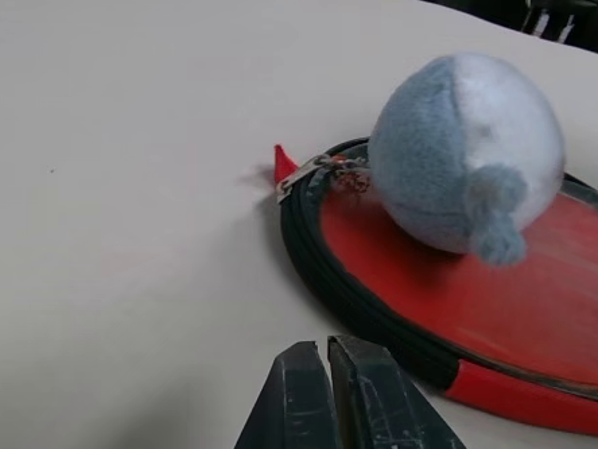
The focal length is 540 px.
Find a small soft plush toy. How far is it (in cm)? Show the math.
Pixel: (466, 142)
Endpoints: (423, 240), (513, 68)
Apparent size = sqrt((513 - 423)**2 + (240 - 68)**2) = 194 px
Physical size ~ 6.9 cm
Distance from the camera = focal length * physical size / apparent size = 540 * 6.9 / 194 = 19.2 cm
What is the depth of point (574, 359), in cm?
19.4
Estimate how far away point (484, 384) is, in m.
0.17
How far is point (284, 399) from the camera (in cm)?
7.3
